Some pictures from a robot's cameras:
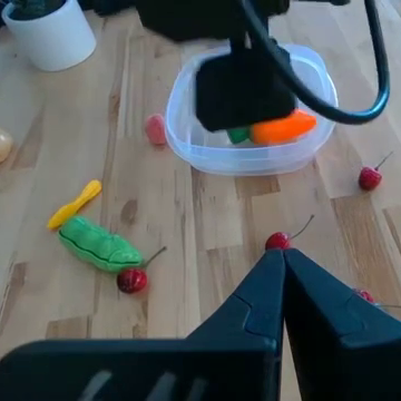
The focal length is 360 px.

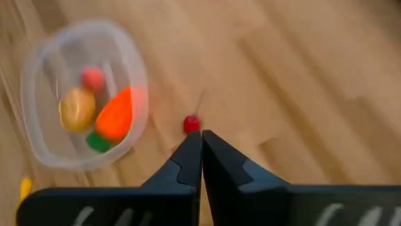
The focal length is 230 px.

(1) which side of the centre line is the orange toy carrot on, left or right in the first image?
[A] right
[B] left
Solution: A
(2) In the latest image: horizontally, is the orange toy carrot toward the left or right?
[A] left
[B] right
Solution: A
